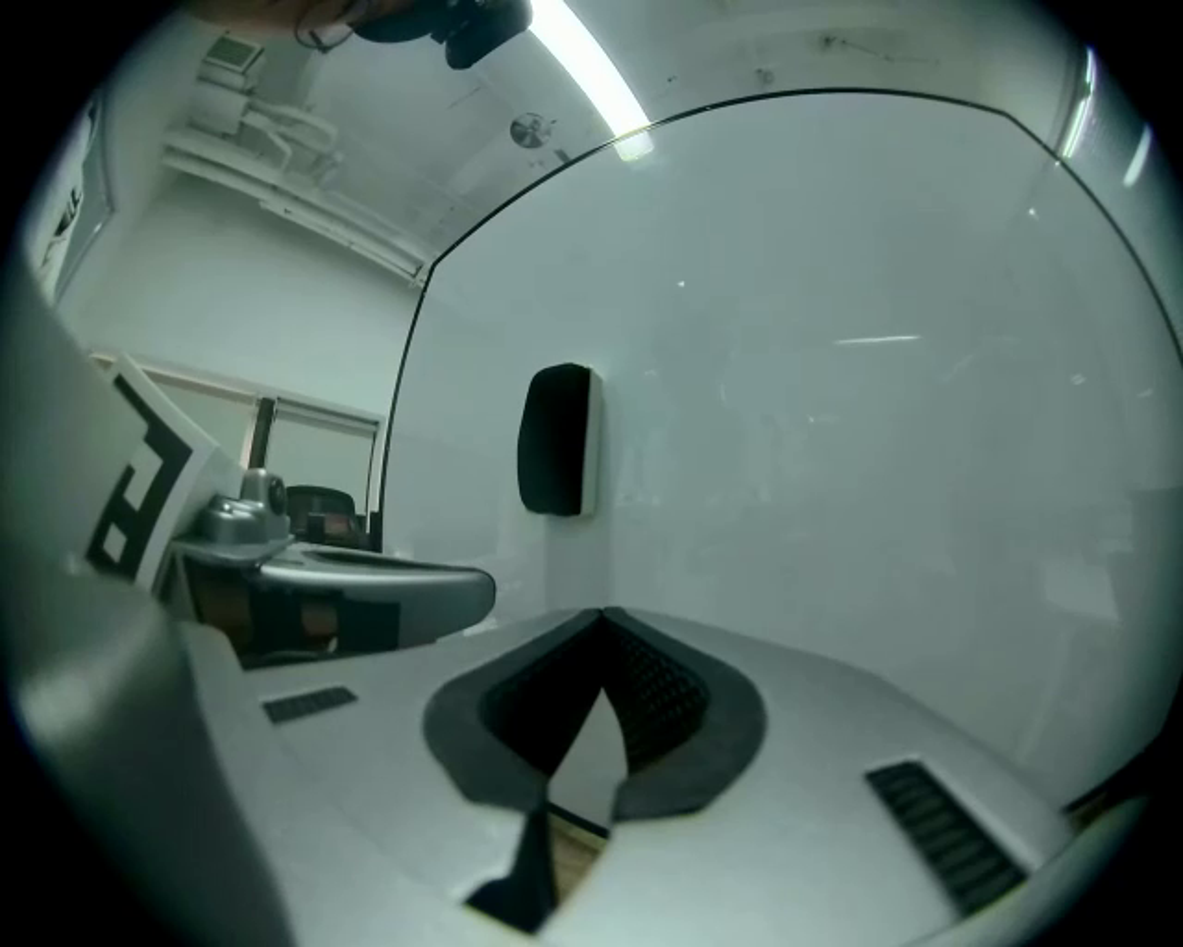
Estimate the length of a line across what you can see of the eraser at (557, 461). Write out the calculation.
Physical size ≈ 10.7 cm
Edges: (555, 517), (562, 365)
Apparent size = √((562 - 555)² + (517 - 365)²) = 152 px
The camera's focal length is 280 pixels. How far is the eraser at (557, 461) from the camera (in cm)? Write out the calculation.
Distance = focal length × physical size / apparent size = 280 × 10.7 / 152 = 19.7 cm
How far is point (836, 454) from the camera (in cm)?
12.6
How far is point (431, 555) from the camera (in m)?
0.294
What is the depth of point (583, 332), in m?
0.227
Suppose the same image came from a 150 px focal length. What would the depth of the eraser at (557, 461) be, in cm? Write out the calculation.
Distance = focal length × physical size / apparent size = 150 × 10.7 / 152 = 10.6 cm
